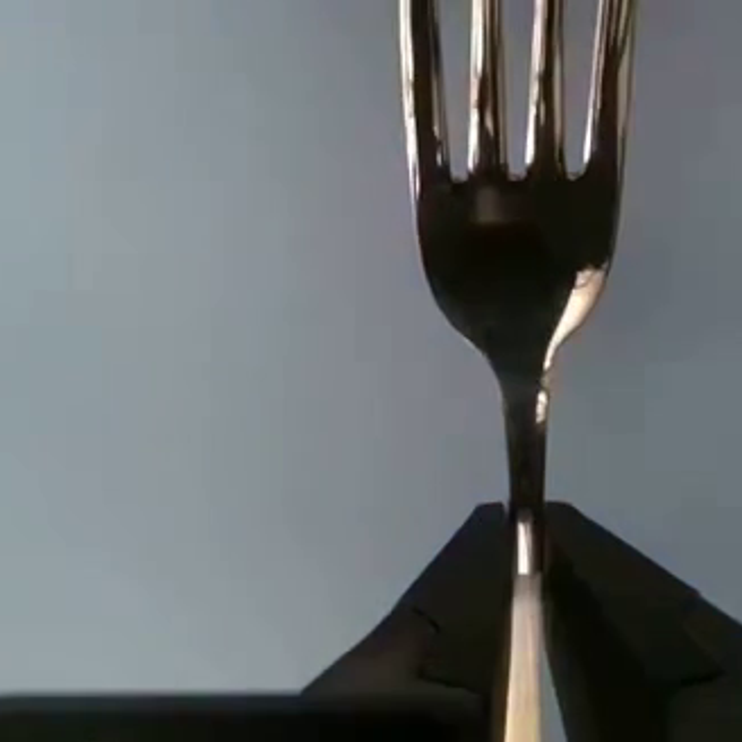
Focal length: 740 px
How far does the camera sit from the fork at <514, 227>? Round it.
0.09 m
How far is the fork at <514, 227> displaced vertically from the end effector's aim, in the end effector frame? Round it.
up by 0.04 m
